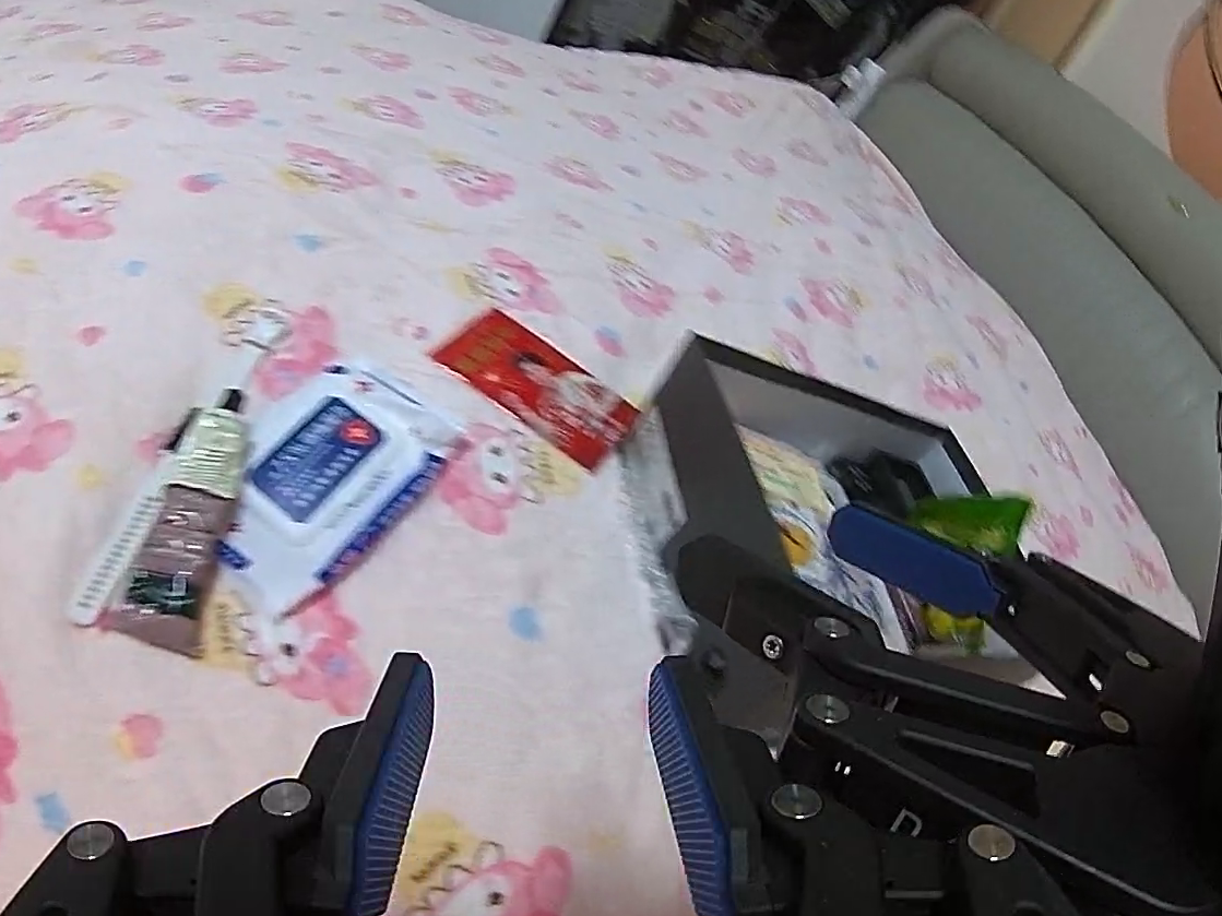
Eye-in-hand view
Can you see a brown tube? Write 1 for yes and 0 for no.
1
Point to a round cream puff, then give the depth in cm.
Not in the image.
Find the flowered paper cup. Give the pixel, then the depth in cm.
Not visible.
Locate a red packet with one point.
x=540, y=392
